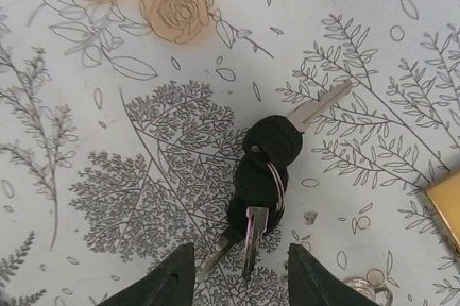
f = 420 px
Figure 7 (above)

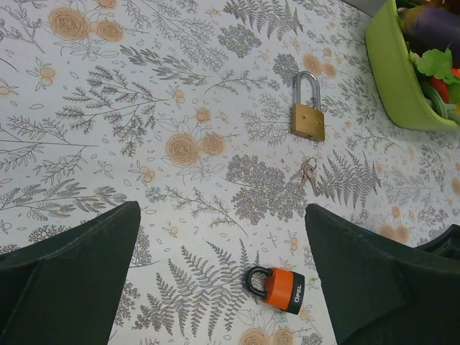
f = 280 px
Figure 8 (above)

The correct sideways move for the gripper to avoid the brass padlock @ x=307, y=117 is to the left.
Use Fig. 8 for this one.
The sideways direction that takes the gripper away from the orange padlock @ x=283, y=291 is left.
